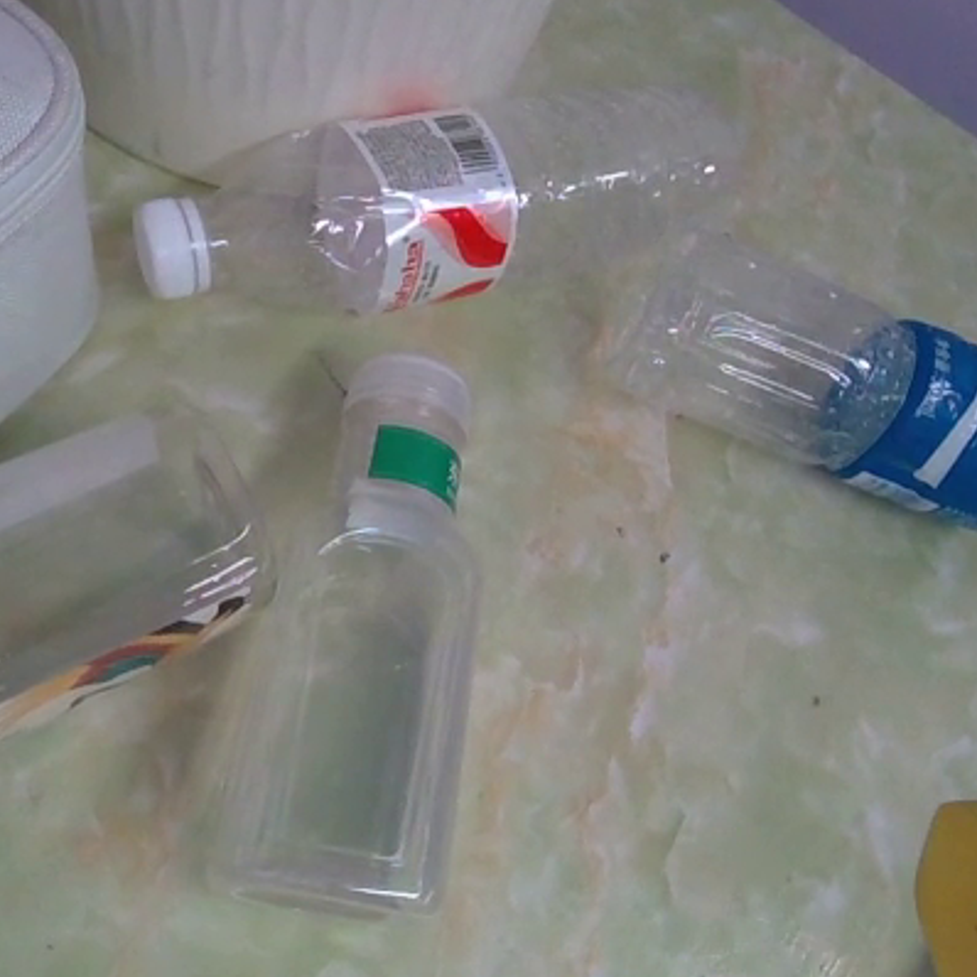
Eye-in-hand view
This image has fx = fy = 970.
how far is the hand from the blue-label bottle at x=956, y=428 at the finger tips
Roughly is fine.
301 millimeters.
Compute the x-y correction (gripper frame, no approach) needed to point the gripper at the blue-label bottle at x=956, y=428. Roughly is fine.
Right by 176 millimeters, then down by 71 millimeters.
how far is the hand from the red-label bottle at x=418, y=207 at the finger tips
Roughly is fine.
251 millimeters.
